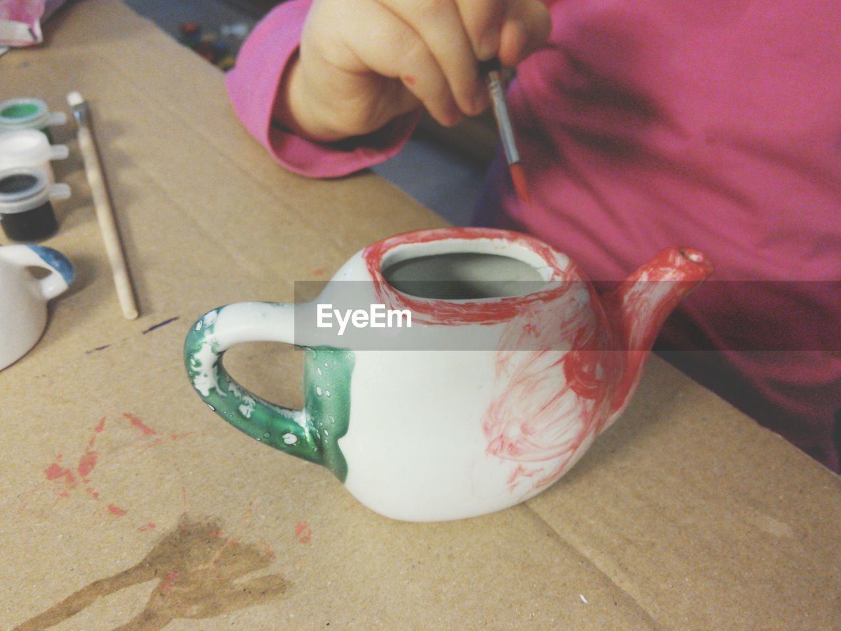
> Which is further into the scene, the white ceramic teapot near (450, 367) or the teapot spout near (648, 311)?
The teapot spout.
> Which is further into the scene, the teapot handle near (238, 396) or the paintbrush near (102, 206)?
The paintbrush.
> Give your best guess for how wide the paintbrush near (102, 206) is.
0.6 centimetres.
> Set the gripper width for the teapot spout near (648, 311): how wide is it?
1.7 centimetres.
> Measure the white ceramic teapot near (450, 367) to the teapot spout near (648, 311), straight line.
6.6 centimetres.
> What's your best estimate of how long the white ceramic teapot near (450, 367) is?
12.8 centimetres.
